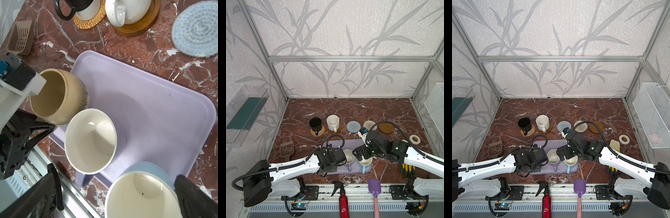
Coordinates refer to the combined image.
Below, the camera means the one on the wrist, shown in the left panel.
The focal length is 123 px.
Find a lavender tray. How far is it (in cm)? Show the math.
Location: (150, 105)
Edges: (106, 187), (151, 74)
Size in pixels = √((151 - 106)² + (187 - 74)²) = 122 px
Real size ≈ 22.5 cm
Distance from the camera = focal length · real size / size in pixels = 123 · 22.5 / 122 = 22.7 cm
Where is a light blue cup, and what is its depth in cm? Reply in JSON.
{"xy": [142, 193], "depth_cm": 21.8}
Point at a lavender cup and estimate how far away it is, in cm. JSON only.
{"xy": [90, 140], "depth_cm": 25.1}
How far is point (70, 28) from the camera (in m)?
0.350
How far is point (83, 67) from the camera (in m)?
0.310
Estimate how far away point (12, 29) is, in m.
0.405
